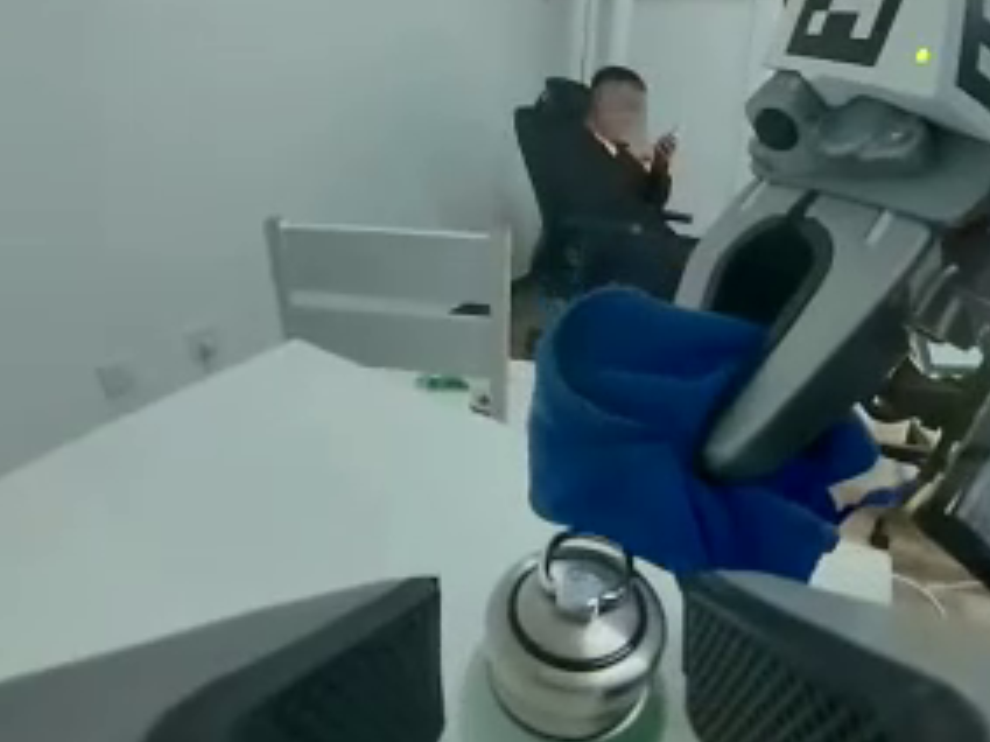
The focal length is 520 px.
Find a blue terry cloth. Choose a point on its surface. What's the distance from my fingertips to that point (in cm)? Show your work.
Where the fingertips would meet: at (597, 553), depth ≈ 11.0 cm
Blue terry cloth: at (634, 376), depth ≈ 16.6 cm
Ahead = object depth - fingertip depth = 16.6 - 11.0 = 5.6 cm
Right of the fingertips ≈ 1.5 cm
Down from the fingertips ≈ -3.3 cm
Total distance = √(ahead² + right² + down²) = √(5.6² + 1.5² + (-3.3)²) = 6.7 cm
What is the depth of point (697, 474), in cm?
16.3
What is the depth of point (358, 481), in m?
0.36
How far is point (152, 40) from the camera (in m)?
1.00
